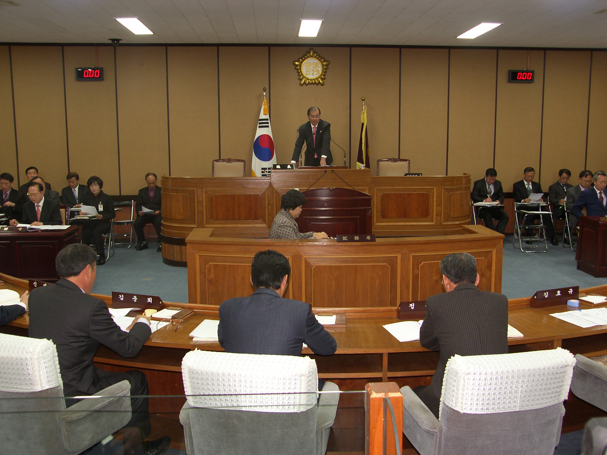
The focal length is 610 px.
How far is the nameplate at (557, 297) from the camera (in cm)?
379.4
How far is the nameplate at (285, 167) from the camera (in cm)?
876.1
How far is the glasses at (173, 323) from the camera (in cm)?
348.7
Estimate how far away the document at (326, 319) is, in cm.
342.0
